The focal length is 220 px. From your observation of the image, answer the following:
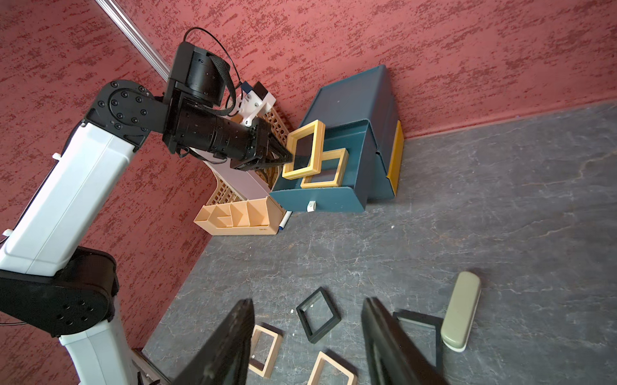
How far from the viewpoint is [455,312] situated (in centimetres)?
31.1

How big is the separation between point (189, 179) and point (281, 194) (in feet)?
1.90

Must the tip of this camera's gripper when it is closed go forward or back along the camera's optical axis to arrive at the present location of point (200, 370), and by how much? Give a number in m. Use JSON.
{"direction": "back", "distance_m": 0.036}

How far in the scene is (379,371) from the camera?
76 millimetres

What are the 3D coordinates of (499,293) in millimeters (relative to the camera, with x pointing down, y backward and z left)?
(151, -332, -302)

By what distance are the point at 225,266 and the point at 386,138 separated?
1.918ft

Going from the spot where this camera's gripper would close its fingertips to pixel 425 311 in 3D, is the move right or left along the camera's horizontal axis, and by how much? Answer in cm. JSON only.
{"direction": "right", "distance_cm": 20.4}

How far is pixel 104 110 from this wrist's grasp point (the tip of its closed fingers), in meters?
0.30

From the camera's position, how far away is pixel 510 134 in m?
0.49

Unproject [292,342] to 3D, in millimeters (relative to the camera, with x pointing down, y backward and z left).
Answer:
(291, -438, 24)

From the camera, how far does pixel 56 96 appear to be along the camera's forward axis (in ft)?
1.85

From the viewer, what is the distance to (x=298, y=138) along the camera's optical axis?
17.04 inches

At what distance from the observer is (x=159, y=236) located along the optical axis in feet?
2.44

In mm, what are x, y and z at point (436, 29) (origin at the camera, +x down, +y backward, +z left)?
(-321, -463, -285)

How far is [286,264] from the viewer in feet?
1.87

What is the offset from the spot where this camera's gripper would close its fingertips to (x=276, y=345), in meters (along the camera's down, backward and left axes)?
(0.247, -0.343, 0.057)

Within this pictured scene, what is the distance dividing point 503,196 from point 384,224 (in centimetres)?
22.6

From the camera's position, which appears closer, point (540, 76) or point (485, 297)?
point (485, 297)

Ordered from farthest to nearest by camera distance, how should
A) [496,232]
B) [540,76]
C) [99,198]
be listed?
[540,76], [496,232], [99,198]

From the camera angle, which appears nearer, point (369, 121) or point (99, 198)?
point (99, 198)

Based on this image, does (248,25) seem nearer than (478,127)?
No

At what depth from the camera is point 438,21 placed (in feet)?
1.49

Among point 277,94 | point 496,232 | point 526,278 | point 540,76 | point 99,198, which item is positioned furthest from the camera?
point 277,94

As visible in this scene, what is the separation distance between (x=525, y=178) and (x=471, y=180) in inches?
3.29

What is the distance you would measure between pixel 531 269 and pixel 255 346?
1.705ft

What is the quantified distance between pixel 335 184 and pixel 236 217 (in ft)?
1.44

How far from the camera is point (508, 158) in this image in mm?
455
